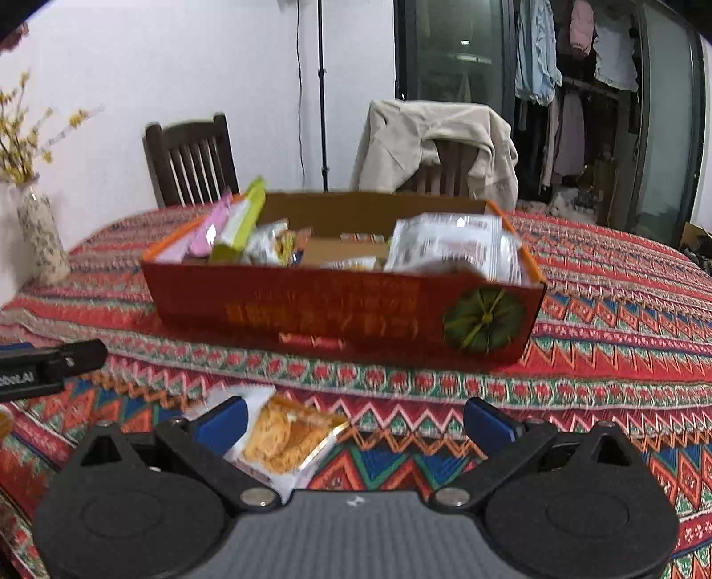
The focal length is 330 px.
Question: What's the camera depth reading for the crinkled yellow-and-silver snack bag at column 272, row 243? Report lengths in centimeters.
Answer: 29

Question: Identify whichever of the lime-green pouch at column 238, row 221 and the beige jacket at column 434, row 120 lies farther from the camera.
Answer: beige jacket

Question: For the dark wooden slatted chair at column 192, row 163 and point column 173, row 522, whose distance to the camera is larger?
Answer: dark wooden slatted chair at column 192, row 163

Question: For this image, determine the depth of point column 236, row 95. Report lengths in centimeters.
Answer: 101

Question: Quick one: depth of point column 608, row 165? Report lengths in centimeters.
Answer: 257

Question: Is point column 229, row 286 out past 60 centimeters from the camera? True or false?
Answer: False.

